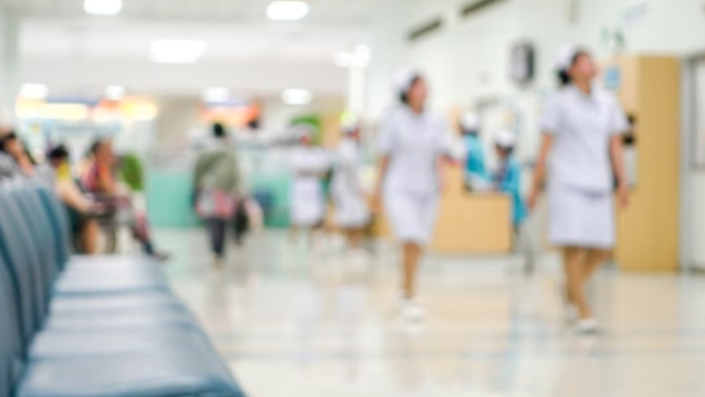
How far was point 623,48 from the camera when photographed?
41.2 ft

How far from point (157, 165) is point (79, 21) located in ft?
11.5

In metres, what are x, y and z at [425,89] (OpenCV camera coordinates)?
(0.44, -0.66, 7.48)

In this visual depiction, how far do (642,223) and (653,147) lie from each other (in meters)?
0.74

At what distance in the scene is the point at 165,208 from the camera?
22330 millimetres

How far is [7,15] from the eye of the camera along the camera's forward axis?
16607 mm

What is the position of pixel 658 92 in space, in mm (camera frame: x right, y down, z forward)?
(2871, -997, 11693)

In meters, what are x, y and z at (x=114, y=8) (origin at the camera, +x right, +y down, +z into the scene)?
(-1.94, -1.55, 10.10)

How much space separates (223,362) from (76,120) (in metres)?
32.8

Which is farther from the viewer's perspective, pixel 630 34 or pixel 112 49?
pixel 112 49

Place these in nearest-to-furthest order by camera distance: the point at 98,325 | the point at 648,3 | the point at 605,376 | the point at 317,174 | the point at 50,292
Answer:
the point at 98,325
the point at 50,292
the point at 605,376
the point at 648,3
the point at 317,174

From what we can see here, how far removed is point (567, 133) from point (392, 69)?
1421 cm

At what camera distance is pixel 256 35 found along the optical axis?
81.7ft

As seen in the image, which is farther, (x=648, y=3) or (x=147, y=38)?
(x=147, y=38)

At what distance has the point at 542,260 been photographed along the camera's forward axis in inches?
481

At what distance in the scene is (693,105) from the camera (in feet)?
38.5

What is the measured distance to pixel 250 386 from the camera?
15.0 ft

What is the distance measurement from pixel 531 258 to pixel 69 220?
4.21 meters

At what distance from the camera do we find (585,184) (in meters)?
6.54

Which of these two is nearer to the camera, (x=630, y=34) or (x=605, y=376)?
(x=605, y=376)

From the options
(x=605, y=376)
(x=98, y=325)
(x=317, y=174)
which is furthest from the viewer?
(x=317, y=174)

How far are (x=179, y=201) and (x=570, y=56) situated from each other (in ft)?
53.7

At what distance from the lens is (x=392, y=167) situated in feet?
25.3
